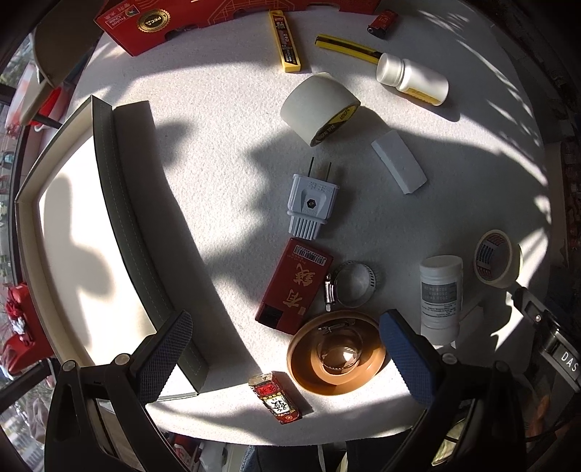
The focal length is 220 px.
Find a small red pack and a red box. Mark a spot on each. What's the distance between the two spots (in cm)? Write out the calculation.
Small red pack: at (276, 397), depth ~ 18.5 cm
Red box: at (293, 285), depth ~ 17.1 cm
Gap across the image ~ 11.9 cm
Depth gap = 18.5 - 17.1 = 1.4 cm
Distance = sqrt(gap across the image**2 + depth gap**2) = sqrt(11.9**2 + 1.4**2) = 12.0 cm
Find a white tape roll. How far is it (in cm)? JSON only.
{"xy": [319, 106], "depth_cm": 11.5}
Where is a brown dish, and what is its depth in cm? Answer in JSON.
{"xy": [335, 354], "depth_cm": 17.3}
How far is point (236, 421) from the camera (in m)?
0.205
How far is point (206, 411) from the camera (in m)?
0.203
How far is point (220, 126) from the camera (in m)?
0.162
